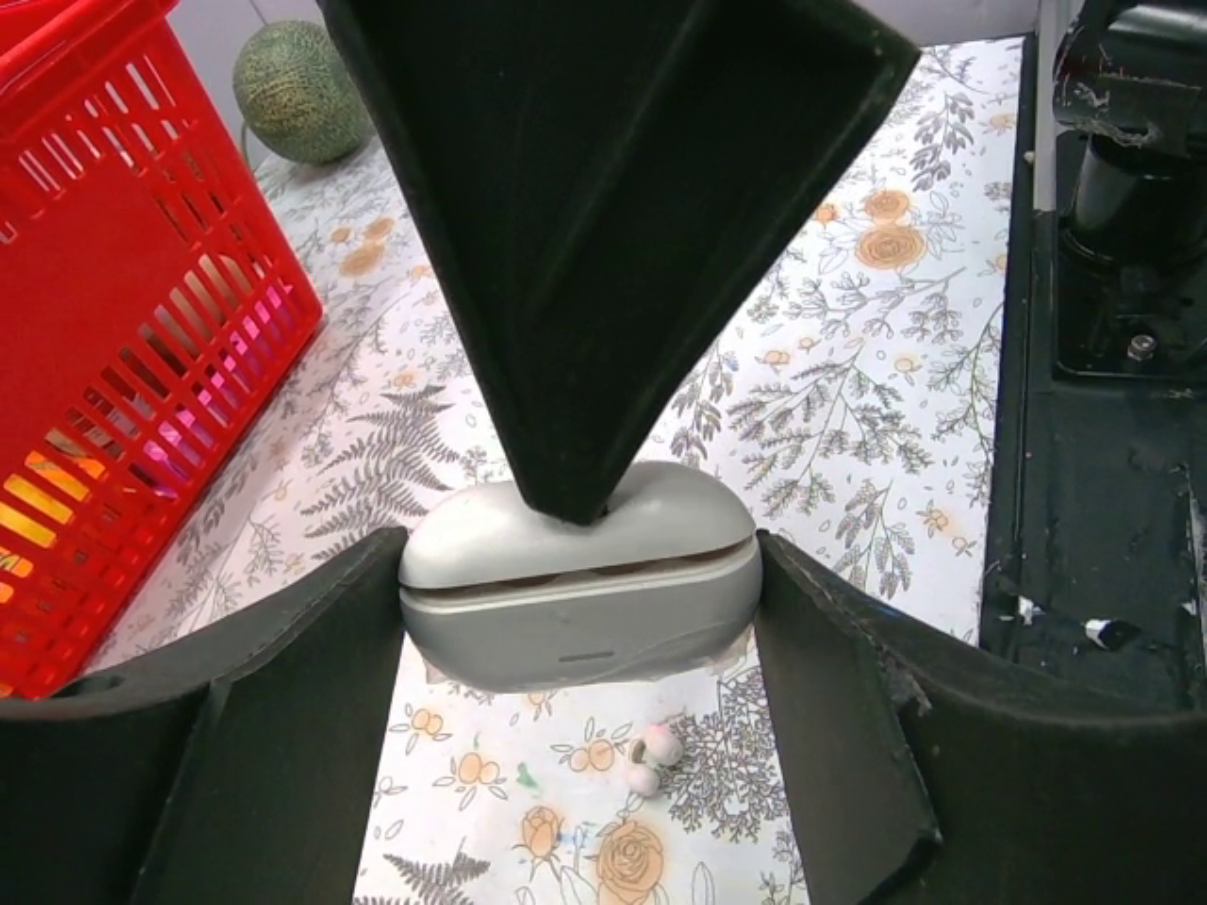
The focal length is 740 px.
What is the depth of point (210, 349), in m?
0.469
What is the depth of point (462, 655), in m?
0.131
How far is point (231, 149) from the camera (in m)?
0.455
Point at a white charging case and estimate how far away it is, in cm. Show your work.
Pixel: (521, 602)
Endpoints: (403, 603), (758, 554)
Apparent span = sqrt((758 - 403)^2 + (603 - 554)^2) = 358 px
Actual span: about 6.3 cm
Distance = focal length * actual span / apparent span = 740 * 6.3 / 358 = 13.0 cm
